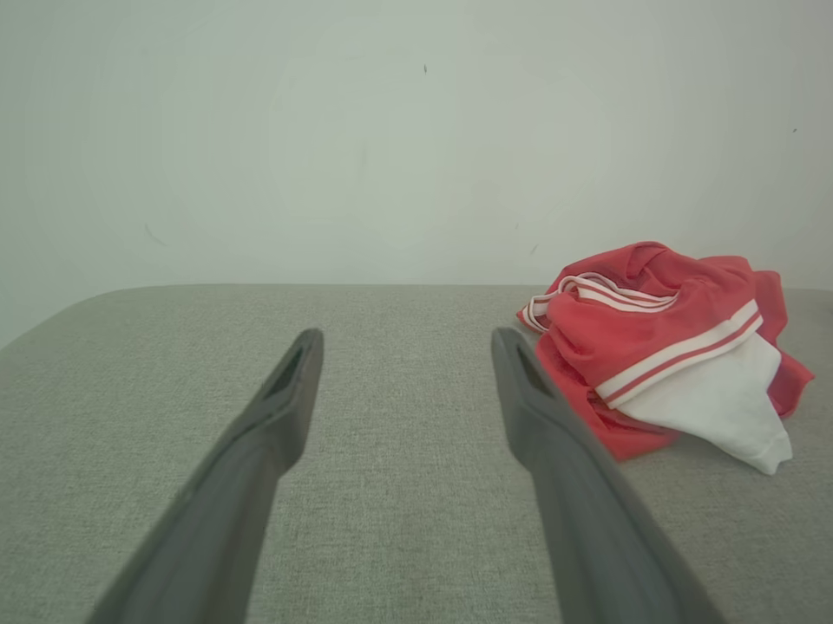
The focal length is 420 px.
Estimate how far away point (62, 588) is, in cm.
19.2
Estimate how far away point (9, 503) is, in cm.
22.9
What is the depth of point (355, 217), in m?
0.64
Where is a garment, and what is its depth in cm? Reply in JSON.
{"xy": [662, 321], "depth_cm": 28.5}
